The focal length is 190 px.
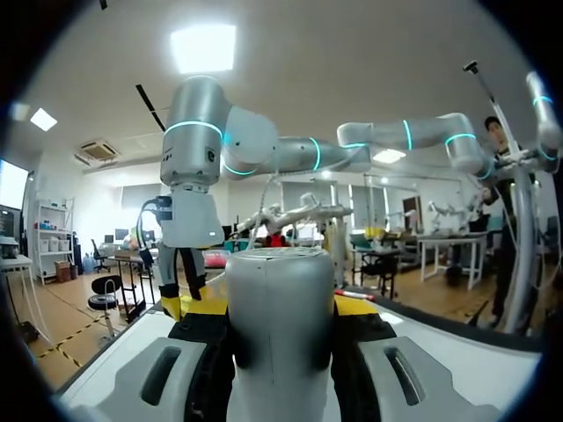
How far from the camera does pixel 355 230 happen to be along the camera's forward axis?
5040mm

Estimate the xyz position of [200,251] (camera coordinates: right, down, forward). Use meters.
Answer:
(-0.145, 0.057, 0.289)

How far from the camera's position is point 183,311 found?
0.774 feet

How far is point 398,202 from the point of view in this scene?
4.598 meters

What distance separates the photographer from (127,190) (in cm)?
371.9

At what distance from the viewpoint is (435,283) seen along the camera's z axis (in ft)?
7.245

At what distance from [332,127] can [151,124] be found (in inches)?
115.95

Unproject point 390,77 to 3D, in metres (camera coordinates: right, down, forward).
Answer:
(1.229, -1.652, 1.469)

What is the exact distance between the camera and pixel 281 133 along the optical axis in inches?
117.86

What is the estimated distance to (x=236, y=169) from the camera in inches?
13.74

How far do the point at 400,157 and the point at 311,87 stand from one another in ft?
10.250

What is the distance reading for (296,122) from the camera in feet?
8.781

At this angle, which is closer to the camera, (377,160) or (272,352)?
(272,352)

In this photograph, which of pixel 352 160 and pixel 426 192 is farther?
pixel 426 192

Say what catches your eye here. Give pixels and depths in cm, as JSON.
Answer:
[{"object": "probe", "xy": [280, 298], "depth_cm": 6.7}]

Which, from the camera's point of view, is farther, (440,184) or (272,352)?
(440,184)

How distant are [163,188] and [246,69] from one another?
3911mm

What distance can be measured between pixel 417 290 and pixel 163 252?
3076 mm
